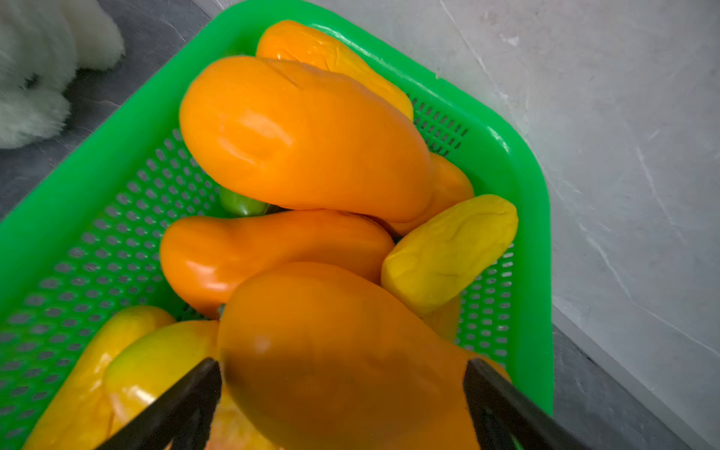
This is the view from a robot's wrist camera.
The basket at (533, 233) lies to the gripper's right.
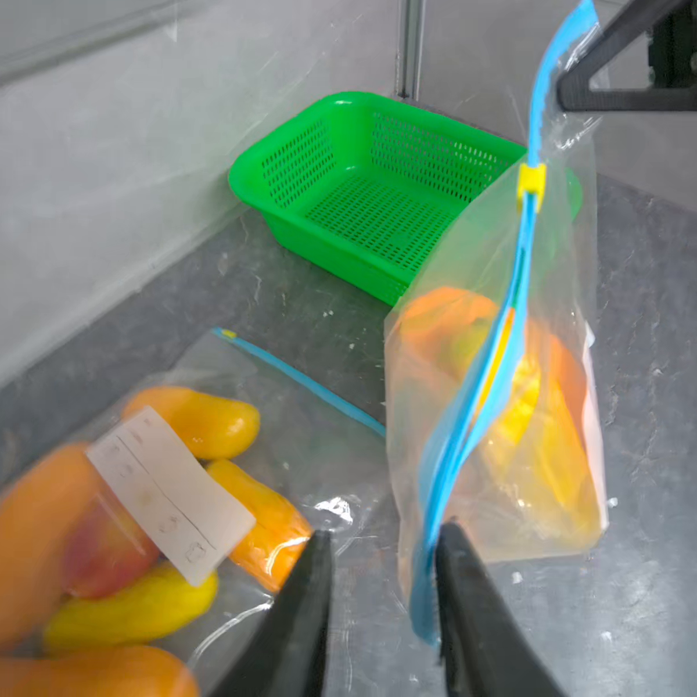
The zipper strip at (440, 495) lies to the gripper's right.
